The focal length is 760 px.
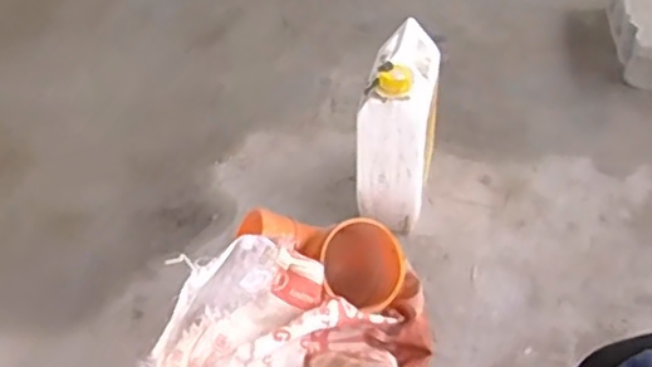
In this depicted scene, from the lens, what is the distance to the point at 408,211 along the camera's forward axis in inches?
45.20

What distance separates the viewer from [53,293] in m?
1.082

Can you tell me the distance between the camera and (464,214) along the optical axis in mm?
1201

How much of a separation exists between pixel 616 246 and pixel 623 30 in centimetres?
71.8

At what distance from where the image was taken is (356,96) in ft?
4.741

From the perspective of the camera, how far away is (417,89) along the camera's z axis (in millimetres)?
1080

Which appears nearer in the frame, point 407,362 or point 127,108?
point 407,362

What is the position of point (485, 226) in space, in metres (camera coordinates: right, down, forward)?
(0.249, 0.068, 1.182)

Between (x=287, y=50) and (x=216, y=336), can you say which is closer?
(x=216, y=336)

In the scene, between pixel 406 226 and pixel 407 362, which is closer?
pixel 407 362

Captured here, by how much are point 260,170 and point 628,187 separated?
61.5 cm

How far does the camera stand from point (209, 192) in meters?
1.222

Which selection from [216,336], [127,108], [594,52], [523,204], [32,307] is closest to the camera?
[216,336]

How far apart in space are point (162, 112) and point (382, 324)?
73.0 cm

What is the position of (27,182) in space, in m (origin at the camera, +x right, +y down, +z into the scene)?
(-0.445, -0.003, 1.193)

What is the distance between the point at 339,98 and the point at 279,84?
0.153 metres

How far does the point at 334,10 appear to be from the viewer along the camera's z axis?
1.683 meters

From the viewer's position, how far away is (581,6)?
1.752m

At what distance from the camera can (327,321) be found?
89.9 cm

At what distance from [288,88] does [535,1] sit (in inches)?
26.01

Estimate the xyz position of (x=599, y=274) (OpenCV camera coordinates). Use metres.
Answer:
(0.404, 0.135, 1.104)

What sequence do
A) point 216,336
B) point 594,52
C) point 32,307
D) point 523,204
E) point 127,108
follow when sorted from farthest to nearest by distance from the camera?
point 594,52 > point 127,108 > point 523,204 > point 32,307 > point 216,336

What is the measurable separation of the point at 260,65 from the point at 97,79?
31.9 cm
